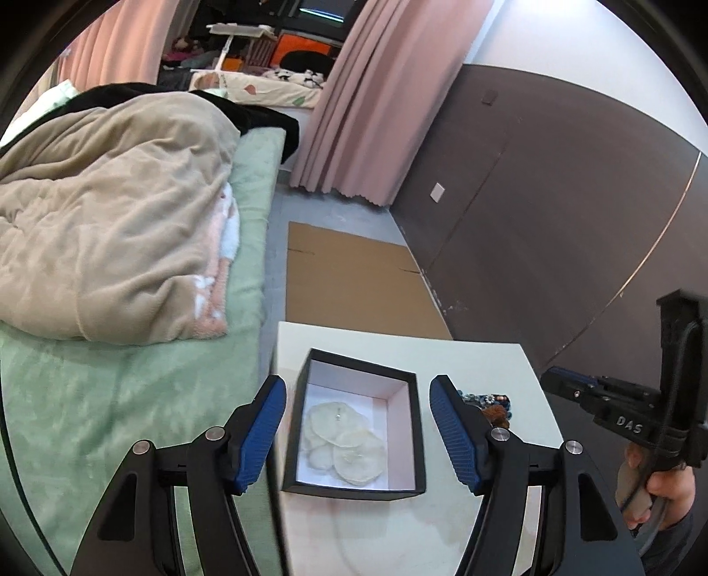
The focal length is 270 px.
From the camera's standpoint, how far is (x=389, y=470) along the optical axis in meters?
0.222

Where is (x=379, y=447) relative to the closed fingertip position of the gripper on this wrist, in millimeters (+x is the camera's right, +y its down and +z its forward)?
(23, 100, 109)

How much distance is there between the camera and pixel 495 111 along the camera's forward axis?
35.08 inches

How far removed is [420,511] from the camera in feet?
0.677

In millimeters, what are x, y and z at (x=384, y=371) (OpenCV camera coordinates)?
(26, 58, 244)

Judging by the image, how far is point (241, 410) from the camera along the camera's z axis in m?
0.086

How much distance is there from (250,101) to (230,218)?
1.257 m

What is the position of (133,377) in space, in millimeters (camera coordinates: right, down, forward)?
(-213, 66, 190)

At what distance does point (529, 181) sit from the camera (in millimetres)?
776

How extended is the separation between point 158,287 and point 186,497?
0.197 metres

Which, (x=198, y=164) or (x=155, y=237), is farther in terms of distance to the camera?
(x=198, y=164)

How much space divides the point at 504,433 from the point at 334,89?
152.3 centimetres

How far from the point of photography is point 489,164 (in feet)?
3.162

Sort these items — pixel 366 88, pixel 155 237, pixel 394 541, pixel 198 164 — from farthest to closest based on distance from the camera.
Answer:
pixel 366 88 → pixel 198 164 → pixel 155 237 → pixel 394 541

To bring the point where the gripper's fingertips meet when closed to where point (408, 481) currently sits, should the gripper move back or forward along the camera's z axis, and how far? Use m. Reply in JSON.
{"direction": "forward", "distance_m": 0.060}

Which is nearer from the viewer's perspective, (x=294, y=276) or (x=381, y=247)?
(x=294, y=276)

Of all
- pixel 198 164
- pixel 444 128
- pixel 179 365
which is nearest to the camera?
pixel 179 365

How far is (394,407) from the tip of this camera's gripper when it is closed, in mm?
150

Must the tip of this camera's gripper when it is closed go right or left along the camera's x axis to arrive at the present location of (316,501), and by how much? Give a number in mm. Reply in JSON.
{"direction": "left", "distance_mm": 33}

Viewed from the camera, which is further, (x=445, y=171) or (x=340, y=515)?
(x=445, y=171)

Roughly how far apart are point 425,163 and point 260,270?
1.419m

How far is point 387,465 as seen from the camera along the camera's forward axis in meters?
0.228

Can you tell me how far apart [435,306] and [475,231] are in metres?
0.387

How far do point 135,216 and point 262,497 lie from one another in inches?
12.94

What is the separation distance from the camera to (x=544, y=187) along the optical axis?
71.5 cm

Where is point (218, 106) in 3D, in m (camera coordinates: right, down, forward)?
(-0.508, -0.744, 0.707)

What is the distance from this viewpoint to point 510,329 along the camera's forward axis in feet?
2.749
